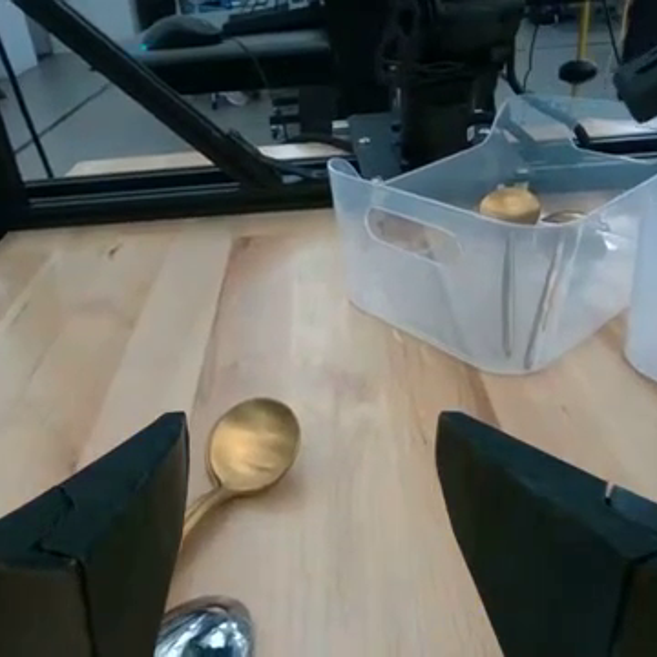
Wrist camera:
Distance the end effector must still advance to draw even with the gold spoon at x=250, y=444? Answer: 10.6 centimetres
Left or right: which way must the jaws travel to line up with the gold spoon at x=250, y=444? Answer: left
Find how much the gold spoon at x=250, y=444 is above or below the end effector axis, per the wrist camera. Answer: down: 6.7 centimetres
